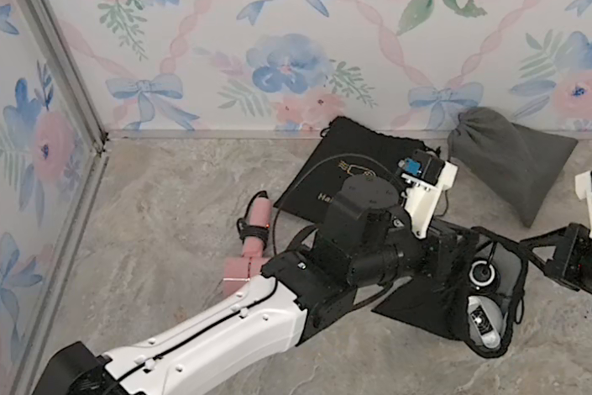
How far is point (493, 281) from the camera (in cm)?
81.4
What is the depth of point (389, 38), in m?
1.099
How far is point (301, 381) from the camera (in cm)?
92.1
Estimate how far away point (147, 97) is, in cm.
119.6
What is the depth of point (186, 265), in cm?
104.9
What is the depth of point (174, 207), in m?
1.120
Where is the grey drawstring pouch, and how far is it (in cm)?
(482, 139), 112.7 cm
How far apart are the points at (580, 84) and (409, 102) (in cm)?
32.3
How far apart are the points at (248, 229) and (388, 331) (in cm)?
28.5
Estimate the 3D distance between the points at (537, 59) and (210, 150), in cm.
63.4
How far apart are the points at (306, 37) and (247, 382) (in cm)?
58.8
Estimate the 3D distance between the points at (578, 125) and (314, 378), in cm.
73.2
